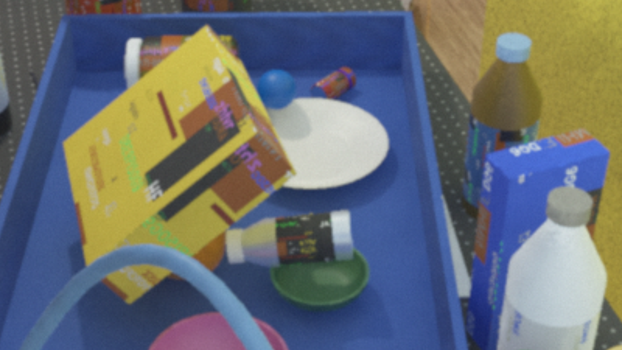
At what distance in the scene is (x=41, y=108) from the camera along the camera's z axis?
1.163m

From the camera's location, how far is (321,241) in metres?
1.005

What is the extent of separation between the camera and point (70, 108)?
1.290 metres

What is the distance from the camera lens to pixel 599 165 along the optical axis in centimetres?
90.6

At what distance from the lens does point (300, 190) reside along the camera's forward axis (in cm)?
116.8

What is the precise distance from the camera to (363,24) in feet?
4.325

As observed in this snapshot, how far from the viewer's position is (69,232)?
3.653 feet

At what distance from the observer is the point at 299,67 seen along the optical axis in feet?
4.435
